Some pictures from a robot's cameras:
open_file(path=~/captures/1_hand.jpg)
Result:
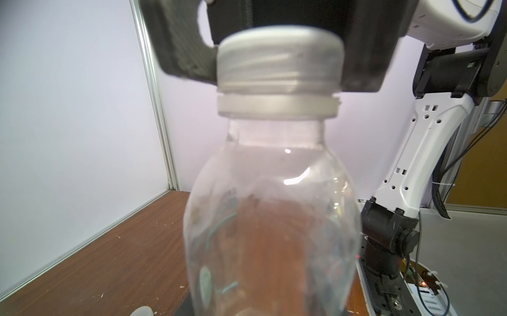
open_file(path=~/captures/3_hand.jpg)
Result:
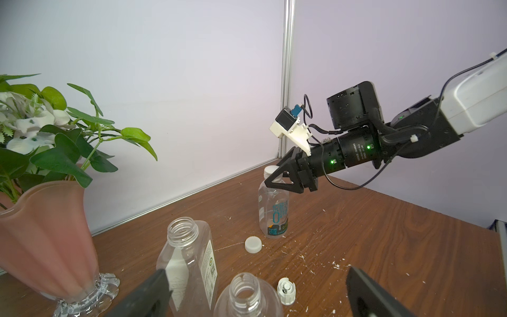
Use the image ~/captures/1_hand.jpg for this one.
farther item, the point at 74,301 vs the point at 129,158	The point at 129,158.
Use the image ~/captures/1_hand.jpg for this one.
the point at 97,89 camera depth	50.9 centimetres.
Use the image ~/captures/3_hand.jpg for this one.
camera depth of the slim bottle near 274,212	41.3 centimetres.
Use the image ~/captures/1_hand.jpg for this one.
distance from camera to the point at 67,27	43.9 centimetres.
